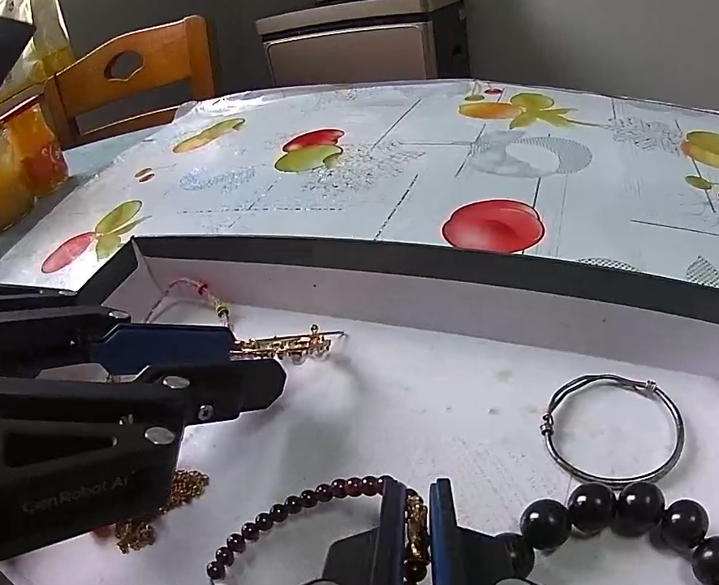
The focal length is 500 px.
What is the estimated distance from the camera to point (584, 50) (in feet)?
3.523

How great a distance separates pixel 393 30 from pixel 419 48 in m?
0.064

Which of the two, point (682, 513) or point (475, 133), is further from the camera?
point (475, 133)

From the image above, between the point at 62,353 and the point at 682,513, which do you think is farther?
the point at 62,353

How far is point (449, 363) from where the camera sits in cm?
18.5

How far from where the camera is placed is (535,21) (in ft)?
3.561

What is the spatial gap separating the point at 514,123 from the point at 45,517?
0.403 meters

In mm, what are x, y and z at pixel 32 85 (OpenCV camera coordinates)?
(-689, -463, 823)

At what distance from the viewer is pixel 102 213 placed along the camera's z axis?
41.3 centimetres

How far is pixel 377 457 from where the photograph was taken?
0.158 m

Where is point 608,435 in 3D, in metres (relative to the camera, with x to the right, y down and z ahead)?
(0.082, 0.045, 0.145)

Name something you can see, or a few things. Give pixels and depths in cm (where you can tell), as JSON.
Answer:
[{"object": "garnet bead bracelet", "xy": [289, 506]}, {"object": "table", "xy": [622, 169], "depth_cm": 29.9}]

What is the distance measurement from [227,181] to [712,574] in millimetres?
391

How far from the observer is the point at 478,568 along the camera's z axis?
0.073 meters

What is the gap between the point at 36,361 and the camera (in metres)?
0.141

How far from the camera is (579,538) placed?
12.0 cm

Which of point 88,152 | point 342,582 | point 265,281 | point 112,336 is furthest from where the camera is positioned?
point 88,152

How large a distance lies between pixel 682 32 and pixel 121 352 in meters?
1.331
